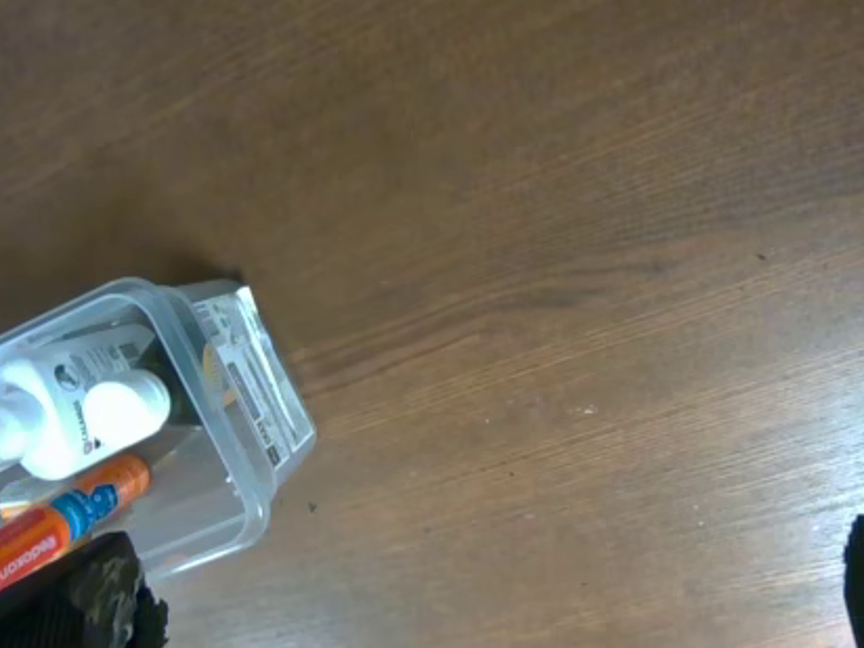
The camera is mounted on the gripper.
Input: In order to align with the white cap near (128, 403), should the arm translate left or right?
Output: Left for the white cap near (128, 403).
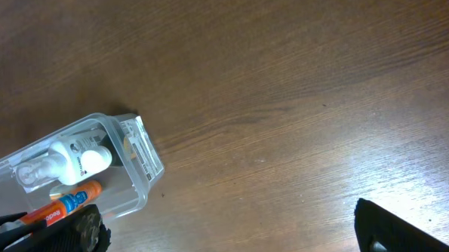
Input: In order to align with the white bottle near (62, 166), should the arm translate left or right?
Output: Left for the white bottle near (62, 166).
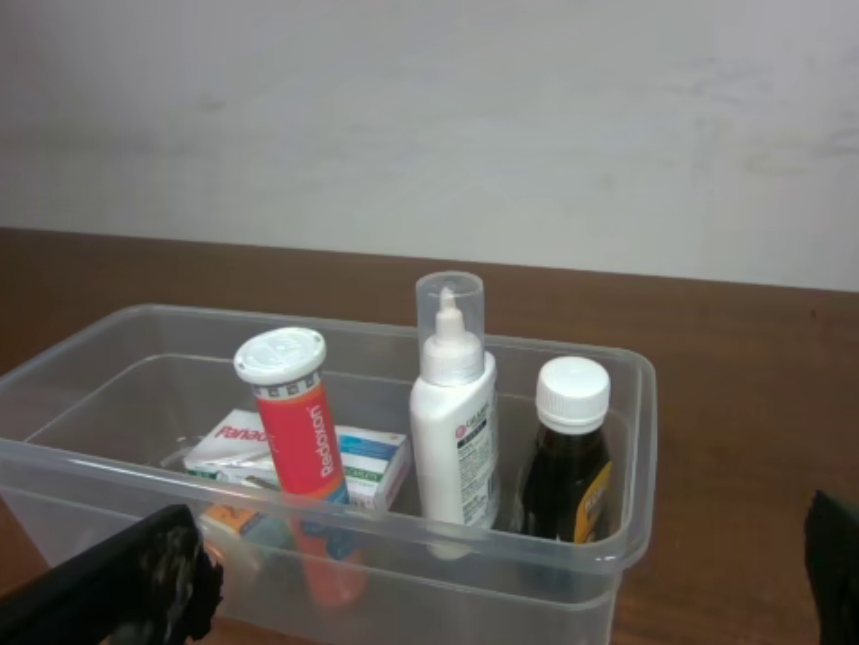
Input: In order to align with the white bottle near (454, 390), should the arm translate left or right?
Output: Left for the white bottle near (454, 390).
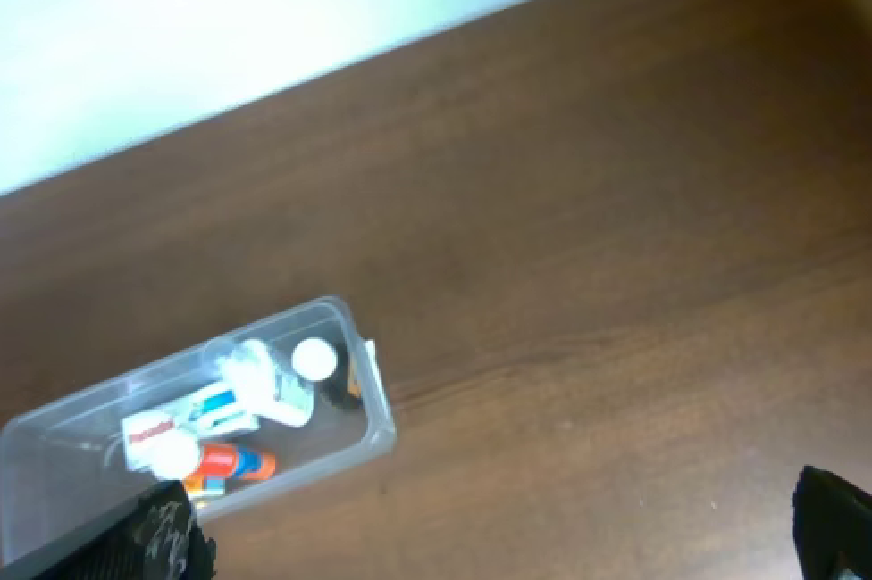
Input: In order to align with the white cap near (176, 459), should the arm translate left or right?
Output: Left for the white cap near (176, 459).
